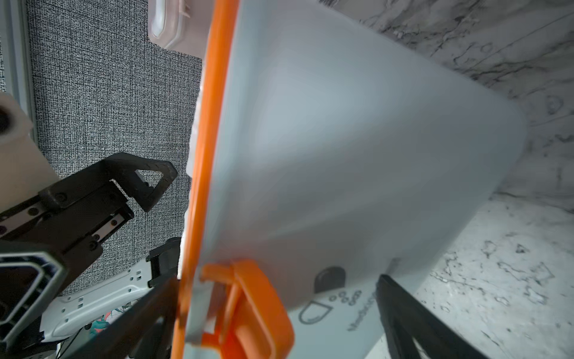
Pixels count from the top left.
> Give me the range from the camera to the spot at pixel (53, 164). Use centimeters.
The depth of the spot at pixel (53, 164) is 52.3 centimeters.
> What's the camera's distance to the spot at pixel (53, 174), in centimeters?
The estimated depth of the spot at pixel (53, 174) from the camera is 18.2 centimeters.
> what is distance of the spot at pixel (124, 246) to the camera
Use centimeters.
The camera sees the spot at pixel (124, 246) at a depth of 65.1 centimeters.
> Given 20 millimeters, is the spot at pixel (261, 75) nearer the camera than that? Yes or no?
no
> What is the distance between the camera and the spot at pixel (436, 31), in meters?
In this image, the depth of the spot at pixel (436, 31) is roughly 0.159 meters.
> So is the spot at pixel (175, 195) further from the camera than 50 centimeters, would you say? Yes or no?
yes
